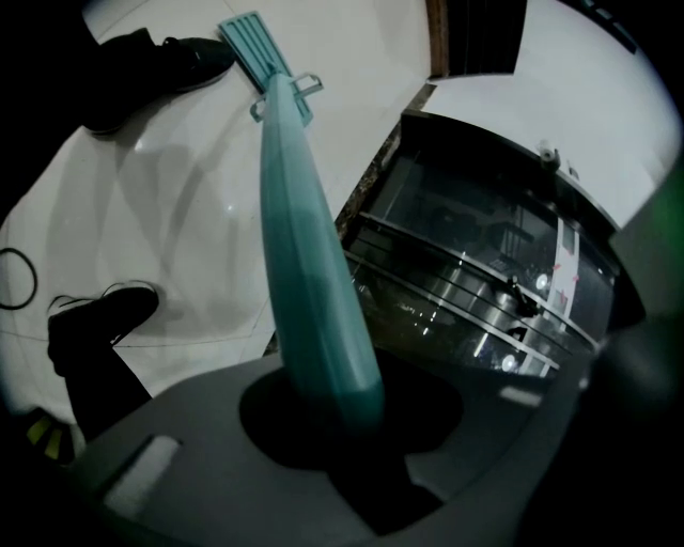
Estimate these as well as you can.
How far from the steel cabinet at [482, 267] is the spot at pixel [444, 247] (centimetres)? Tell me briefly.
They're about 21.0cm apart.
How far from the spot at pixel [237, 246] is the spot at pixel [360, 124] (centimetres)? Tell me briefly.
They're about 69.8cm apart.
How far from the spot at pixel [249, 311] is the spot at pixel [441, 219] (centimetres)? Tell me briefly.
They're about 100.9cm apart.
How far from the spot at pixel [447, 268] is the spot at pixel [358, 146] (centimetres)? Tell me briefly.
They're about 72.5cm apart.
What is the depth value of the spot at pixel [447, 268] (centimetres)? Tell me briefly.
Somewhere near 72.8cm.
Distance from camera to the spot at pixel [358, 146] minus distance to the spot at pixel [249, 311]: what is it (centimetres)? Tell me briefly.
The spot at pixel [358, 146] is 8.6cm farther back.
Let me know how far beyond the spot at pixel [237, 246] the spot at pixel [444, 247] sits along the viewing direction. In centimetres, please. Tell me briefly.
The spot at pixel [444, 247] sits 28.9cm further back.
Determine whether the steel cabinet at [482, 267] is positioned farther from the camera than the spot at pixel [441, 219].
No.
